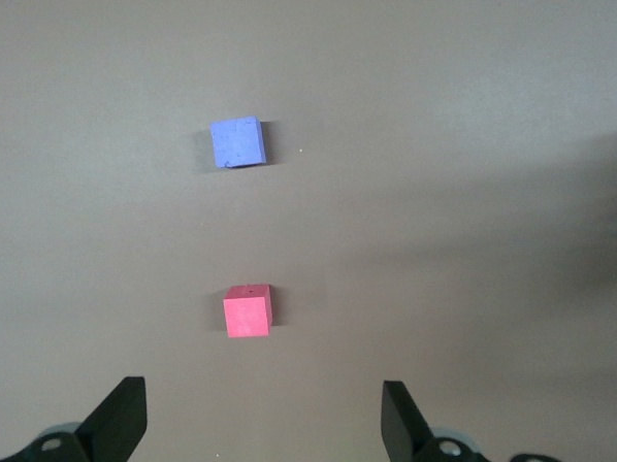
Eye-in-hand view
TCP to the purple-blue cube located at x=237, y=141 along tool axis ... 37 centimeters
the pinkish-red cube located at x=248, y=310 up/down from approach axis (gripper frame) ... Down by 6 centimeters
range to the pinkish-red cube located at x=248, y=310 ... 57 centimeters
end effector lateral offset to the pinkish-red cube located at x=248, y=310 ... Left by 5 centimeters
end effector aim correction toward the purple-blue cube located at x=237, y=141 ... Left by 6 centimeters / up by 17 centimeters
